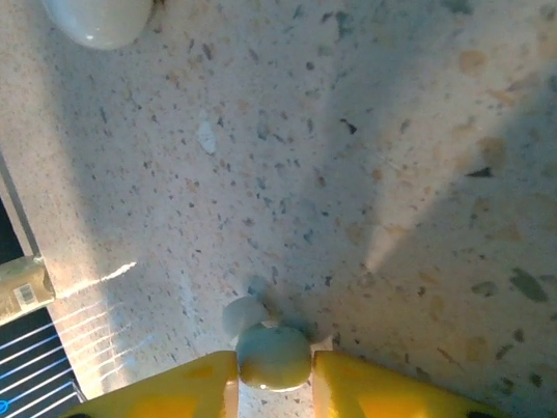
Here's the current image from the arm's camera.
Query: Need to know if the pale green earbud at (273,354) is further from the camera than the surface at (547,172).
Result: Yes
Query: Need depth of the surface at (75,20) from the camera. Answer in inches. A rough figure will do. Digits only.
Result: 3
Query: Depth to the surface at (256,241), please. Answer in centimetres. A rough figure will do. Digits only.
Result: 10
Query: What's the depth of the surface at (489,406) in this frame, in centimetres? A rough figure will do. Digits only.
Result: 6
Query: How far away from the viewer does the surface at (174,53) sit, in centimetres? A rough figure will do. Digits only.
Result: 10
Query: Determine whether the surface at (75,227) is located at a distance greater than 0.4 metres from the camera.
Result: No
